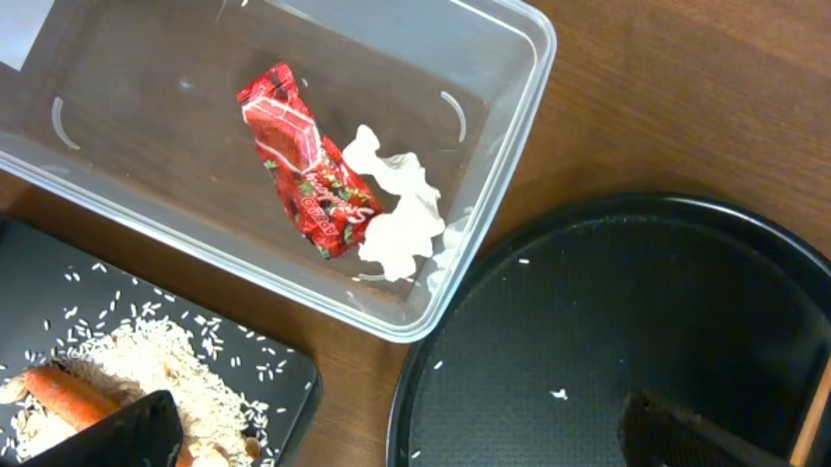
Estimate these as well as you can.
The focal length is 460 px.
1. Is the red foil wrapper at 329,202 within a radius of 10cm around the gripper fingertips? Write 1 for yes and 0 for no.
0
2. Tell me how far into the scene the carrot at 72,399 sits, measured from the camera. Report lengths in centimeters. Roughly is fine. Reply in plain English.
Somewhere near 29cm.
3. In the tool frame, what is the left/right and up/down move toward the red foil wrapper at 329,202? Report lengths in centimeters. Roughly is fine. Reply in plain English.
To center the red foil wrapper at 329,202 on the tool axis, the gripper moves 5cm to the left and 3cm down.
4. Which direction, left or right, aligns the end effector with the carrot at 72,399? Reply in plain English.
Left, judging by the image.
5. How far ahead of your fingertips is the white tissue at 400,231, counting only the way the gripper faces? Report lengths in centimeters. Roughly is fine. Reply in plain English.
Approximately 20cm.
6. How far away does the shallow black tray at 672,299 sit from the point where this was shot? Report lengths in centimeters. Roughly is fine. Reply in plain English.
Its depth is about 33cm.
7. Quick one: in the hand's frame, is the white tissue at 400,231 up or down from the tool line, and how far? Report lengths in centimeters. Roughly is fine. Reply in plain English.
The up/down offset of the white tissue at 400,231 from the tool axis, in the end effector's frame, is 4cm down.
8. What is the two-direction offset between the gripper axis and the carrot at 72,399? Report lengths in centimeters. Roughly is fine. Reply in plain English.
In the tool frame, pointing the fingers straight at the carrot at 72,399 calls for a shift of 21cm to the left and 14cm down.
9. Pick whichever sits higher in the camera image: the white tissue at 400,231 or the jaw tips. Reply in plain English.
In the camera image, the white tissue at 400,231 appears higher than the jaw tips.
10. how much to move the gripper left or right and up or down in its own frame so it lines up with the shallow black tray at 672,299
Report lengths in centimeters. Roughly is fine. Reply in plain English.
The gripper should go 19cm to the right and 10cm down.
